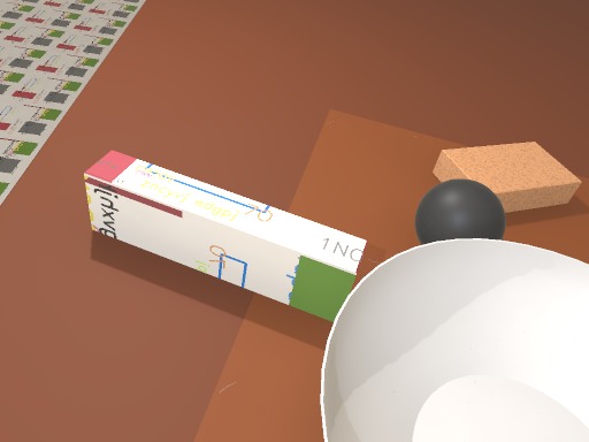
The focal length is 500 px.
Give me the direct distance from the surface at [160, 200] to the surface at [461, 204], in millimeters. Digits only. 177
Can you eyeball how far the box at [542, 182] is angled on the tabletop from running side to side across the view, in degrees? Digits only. 21
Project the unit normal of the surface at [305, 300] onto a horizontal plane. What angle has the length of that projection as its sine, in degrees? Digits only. 90
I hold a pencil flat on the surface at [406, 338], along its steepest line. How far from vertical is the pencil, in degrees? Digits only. 51
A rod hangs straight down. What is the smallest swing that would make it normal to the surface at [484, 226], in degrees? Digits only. 52
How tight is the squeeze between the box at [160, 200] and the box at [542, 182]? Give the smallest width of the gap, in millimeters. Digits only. 134
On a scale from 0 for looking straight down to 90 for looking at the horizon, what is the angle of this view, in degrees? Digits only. 49
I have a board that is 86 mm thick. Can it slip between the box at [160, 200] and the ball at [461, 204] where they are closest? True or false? False
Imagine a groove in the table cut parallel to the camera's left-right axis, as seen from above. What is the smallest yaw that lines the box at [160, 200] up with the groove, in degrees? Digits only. 19
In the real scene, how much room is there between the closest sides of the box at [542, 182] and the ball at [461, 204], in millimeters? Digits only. 24
